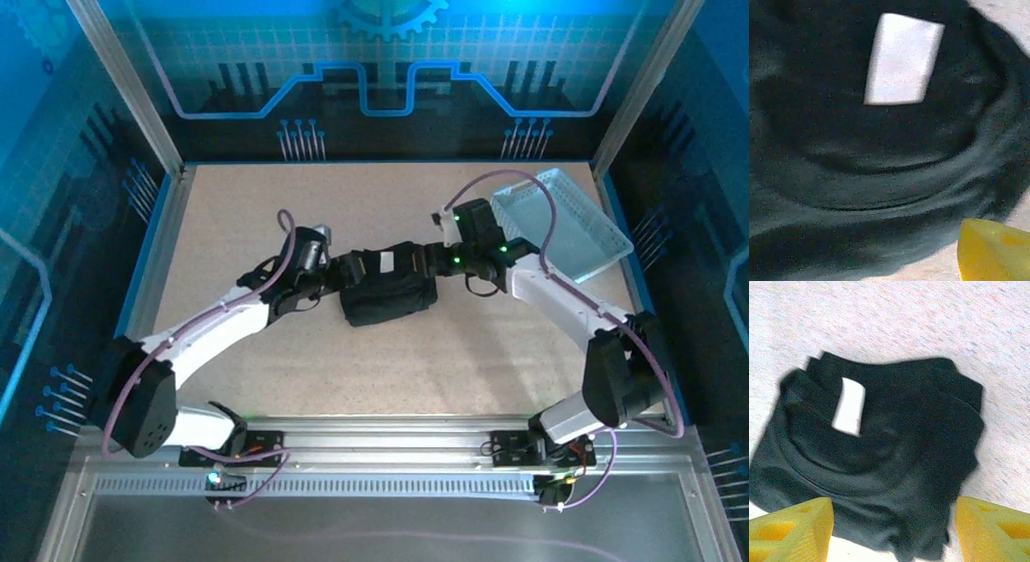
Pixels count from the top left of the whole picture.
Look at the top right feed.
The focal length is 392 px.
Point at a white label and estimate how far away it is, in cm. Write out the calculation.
Position in the image: (903, 58)
Edge pixels: (893, 105), (912, 18)
Apparent span = √((912 - 893)² + (105 - 18)²) = 89 px
Actual span ≈ 4.5 cm
Distance from the camera = focal length · actual span / apparent span = 392 · 4.5 / 89 = 19.8 cm
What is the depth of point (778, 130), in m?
0.170
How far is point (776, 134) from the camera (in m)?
0.169
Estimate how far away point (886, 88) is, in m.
0.202
